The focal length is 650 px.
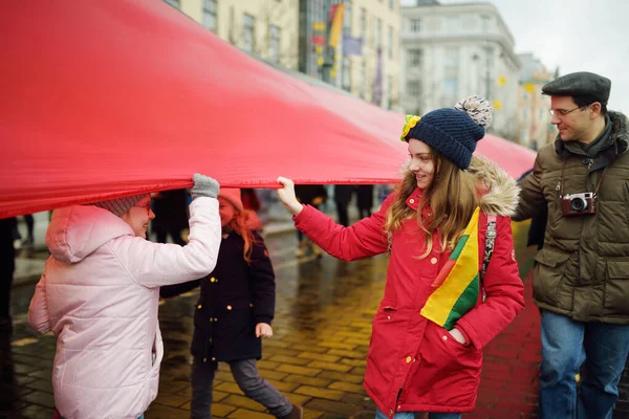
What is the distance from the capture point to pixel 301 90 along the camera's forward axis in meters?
3.76

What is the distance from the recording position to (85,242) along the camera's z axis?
247 centimetres

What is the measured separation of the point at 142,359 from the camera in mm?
2588

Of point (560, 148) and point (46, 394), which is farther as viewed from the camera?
point (46, 394)

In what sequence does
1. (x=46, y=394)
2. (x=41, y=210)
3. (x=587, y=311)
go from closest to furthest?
1. (x=41, y=210)
2. (x=587, y=311)
3. (x=46, y=394)

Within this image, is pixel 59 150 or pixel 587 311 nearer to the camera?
pixel 59 150

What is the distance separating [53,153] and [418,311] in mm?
1566

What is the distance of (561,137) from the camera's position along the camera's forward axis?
3592 mm

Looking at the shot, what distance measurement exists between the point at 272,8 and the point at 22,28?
2484 centimetres

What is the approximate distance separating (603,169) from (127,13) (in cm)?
251

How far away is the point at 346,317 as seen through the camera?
24.5 feet

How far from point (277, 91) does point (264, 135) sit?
51 cm

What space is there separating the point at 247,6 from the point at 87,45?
80.7 ft

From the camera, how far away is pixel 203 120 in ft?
8.63

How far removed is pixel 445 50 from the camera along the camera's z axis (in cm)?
7756

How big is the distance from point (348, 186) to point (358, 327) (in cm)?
670

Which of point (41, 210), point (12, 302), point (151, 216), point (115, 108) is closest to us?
point (41, 210)

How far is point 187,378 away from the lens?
17.3ft

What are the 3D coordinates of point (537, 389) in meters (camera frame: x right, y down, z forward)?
(1.76, 1.42, 5.12)

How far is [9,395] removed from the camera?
4.91 m

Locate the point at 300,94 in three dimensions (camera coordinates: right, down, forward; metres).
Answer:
(-0.08, -0.64, 3.59)

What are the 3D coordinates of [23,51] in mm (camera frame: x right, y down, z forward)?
(-983, -533, 2188)

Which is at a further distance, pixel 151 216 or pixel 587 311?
pixel 587 311
